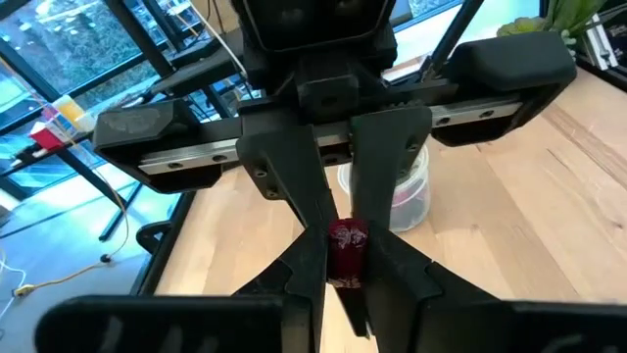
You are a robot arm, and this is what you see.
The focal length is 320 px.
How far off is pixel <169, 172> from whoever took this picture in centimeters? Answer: 16.0cm
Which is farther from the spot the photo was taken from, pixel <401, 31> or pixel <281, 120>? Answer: Pixel <401, 31>
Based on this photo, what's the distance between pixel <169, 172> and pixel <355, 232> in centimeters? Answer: 10.9cm
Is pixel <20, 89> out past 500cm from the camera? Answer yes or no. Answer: No
